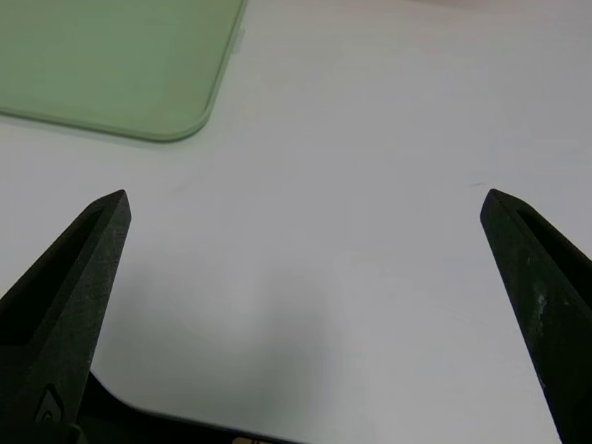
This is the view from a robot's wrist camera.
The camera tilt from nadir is 31°.
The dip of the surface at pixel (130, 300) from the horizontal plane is 0°.
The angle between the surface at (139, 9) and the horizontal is 0°.
